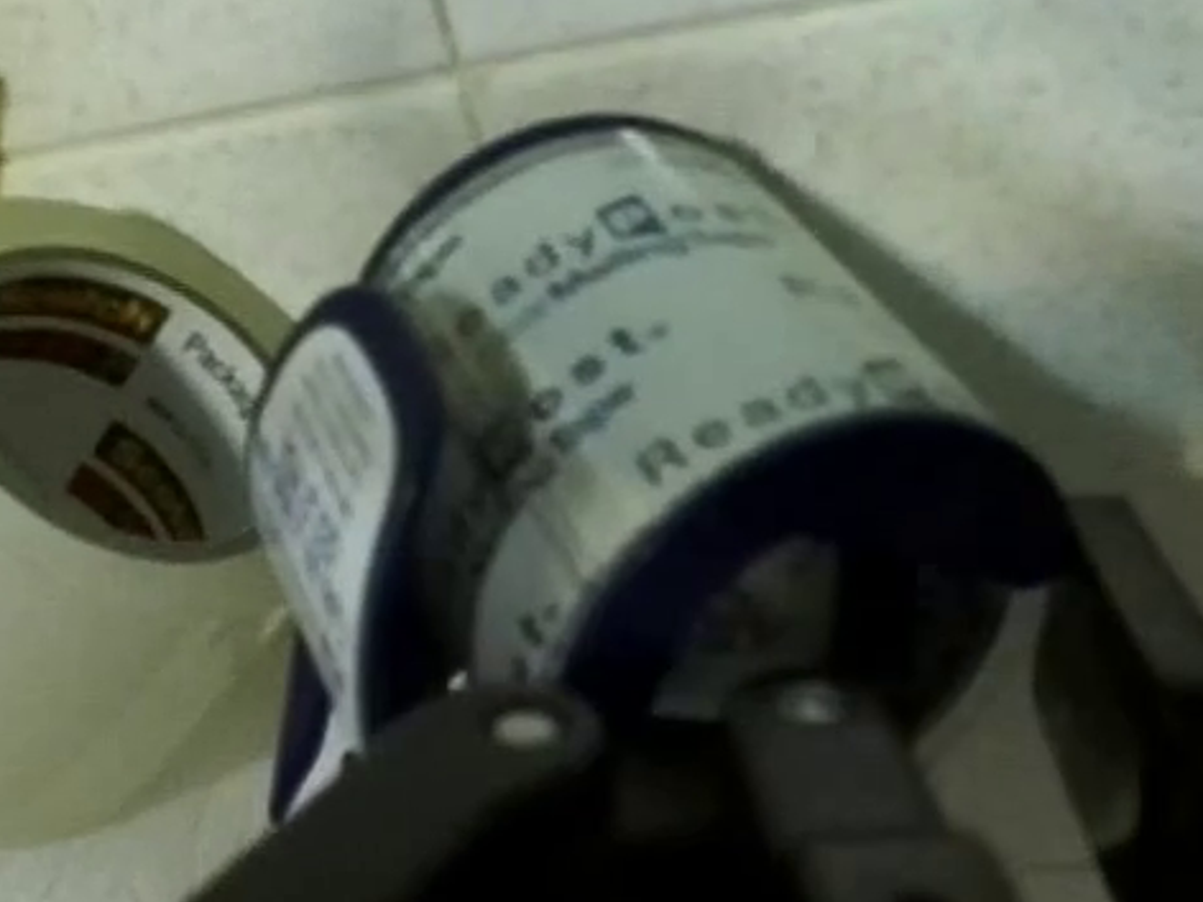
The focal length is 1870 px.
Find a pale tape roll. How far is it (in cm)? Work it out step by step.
Pixel: (3, 594)
Edge pixels: (5, 200), (10, 841)
Apparent size = sqrt((10 - 5)^2 + (841 - 200)^2) = 641 px
Physical size: about 7.0 cm
Depth = focal length * physical size / apparent size = 1870 * 7.0 / 641 = 20.4 cm
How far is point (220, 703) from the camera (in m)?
0.203
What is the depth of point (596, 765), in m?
0.119
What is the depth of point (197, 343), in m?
0.215
